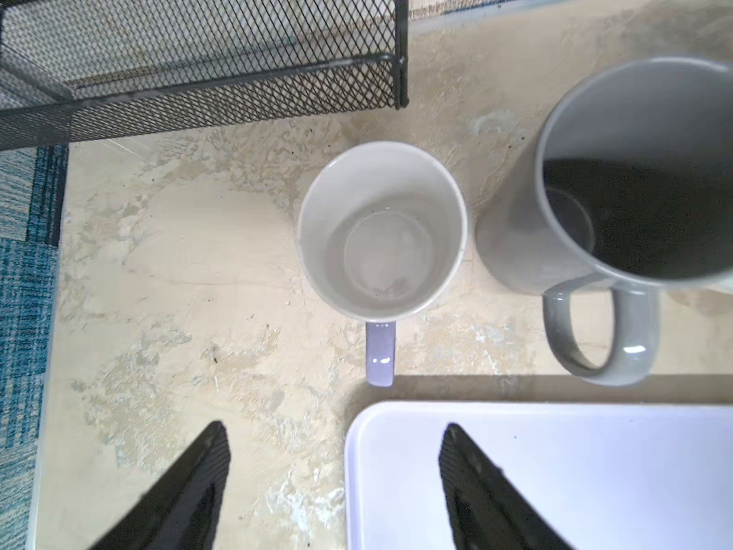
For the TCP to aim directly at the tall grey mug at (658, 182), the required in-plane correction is fifteen centimetres to the right and six centimetres up.
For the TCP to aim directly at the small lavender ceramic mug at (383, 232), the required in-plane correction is four centimetres to the right and zero centimetres up.
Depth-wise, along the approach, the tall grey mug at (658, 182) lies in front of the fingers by eight centimetres.
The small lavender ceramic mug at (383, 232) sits twenty-four centimetres from the camera.
